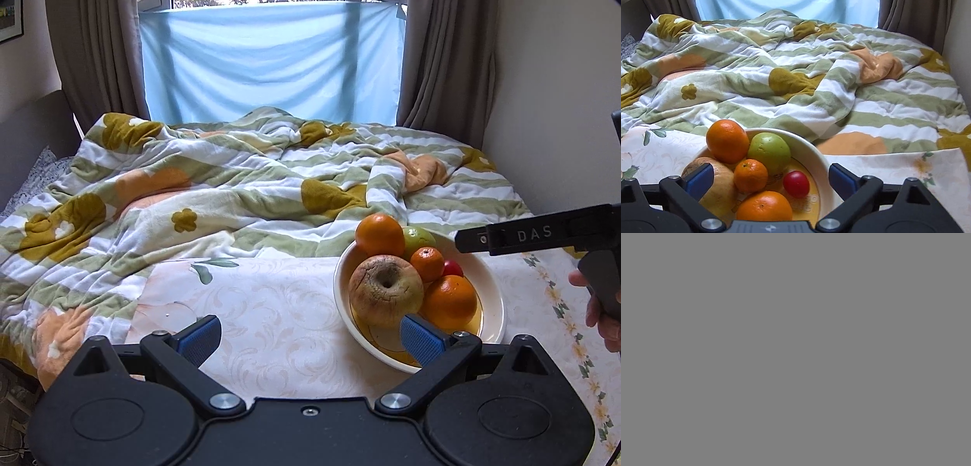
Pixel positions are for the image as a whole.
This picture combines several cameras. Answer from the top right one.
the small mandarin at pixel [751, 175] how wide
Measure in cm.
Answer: around 3.7cm
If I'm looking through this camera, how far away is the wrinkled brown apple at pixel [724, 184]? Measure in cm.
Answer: around 19.5cm
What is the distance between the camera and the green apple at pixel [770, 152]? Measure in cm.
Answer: around 23.1cm
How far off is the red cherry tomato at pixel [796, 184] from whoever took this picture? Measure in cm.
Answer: around 21.8cm
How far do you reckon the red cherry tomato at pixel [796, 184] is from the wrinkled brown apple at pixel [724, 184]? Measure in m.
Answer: around 0.080m
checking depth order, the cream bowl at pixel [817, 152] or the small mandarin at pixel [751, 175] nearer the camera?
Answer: the small mandarin
